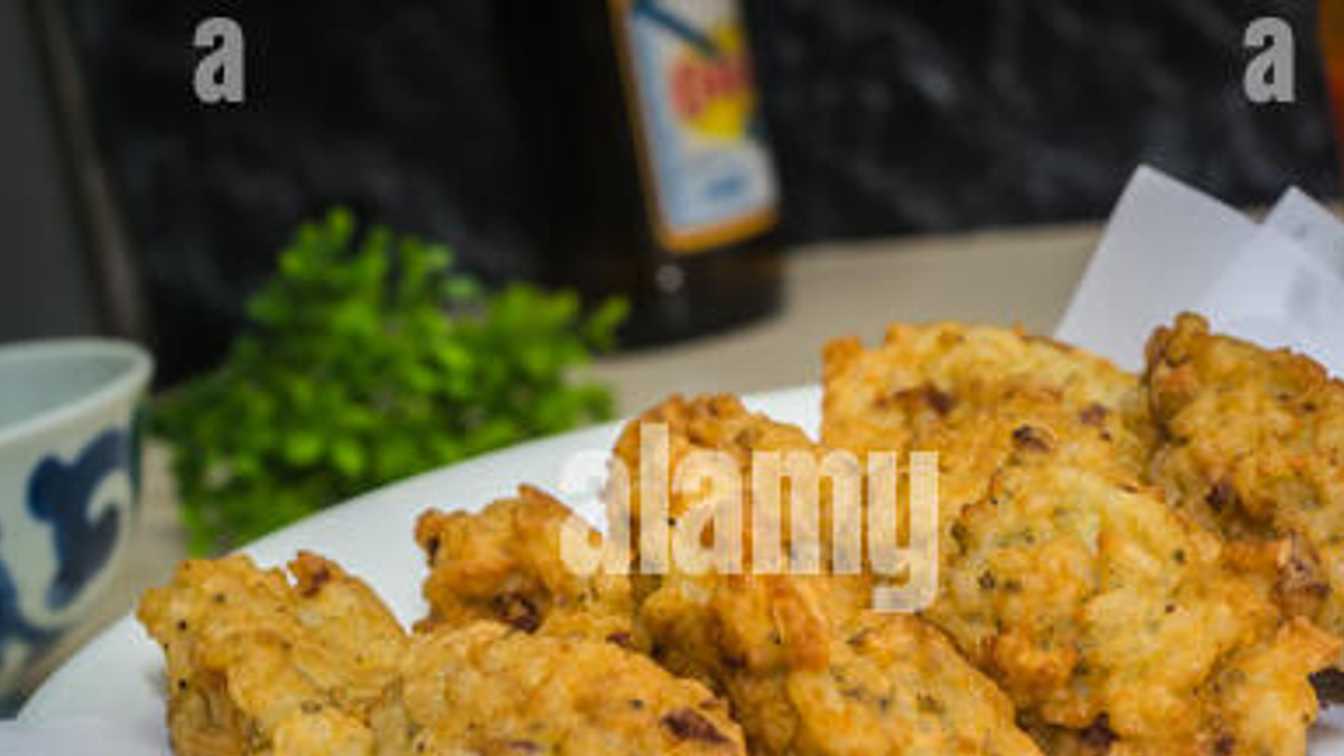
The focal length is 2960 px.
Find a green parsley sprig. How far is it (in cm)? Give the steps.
Pixel: (369, 379)
Edge pixels: (173, 449), (617, 302)
Size in the image = sqrt((617 - 173)**2 + (449 - 302)**2) = 468 px
Physical size ~ 9.9 cm
Distance = focal length * physical size / size in the image = 2960 * 9.9 / 468 = 62.6 cm
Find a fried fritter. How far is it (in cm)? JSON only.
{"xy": [848, 712], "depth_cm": 38.9}
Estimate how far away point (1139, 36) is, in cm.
82.8
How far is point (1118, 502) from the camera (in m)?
0.407
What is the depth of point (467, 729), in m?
0.383
